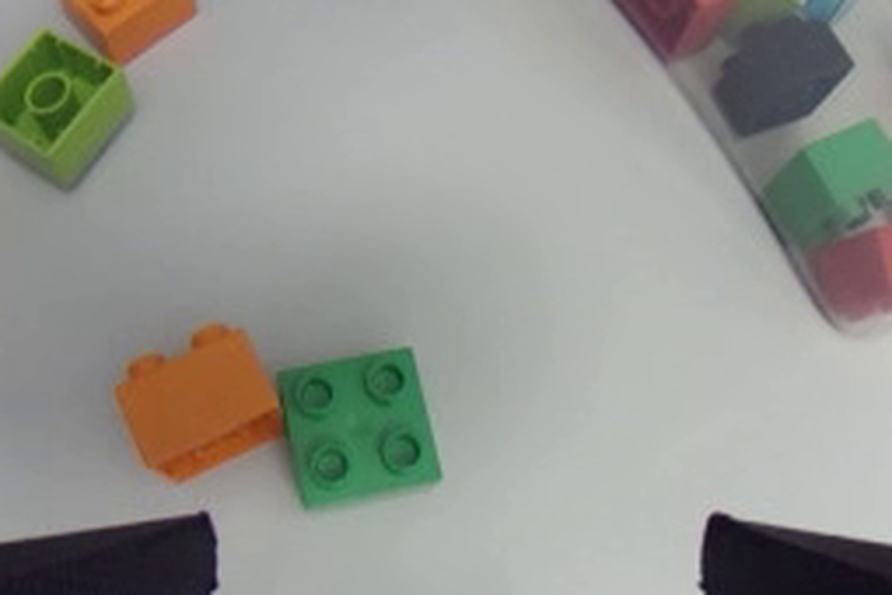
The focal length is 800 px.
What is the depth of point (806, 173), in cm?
20.0
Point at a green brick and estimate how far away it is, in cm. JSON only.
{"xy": [369, 425], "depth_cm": 17.5}
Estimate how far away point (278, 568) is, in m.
0.180
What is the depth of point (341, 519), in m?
0.186
